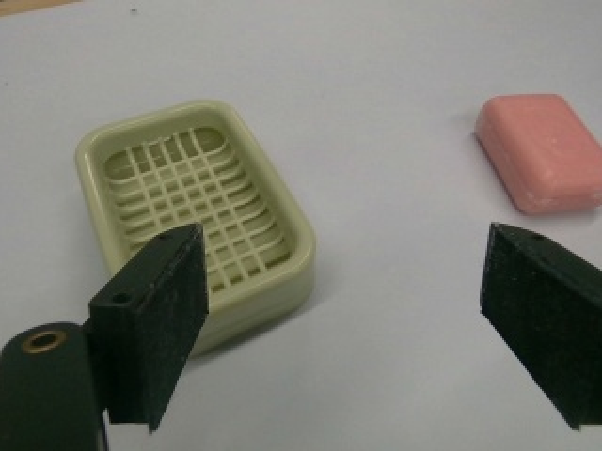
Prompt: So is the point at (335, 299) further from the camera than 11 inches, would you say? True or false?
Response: False.

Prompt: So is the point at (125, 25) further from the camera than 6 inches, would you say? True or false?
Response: True.

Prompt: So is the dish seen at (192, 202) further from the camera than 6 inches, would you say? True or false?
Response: True.

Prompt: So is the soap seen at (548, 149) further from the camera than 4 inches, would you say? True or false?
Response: True.

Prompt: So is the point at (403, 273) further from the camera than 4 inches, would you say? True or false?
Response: True.

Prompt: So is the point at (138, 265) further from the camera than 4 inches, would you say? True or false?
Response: False.

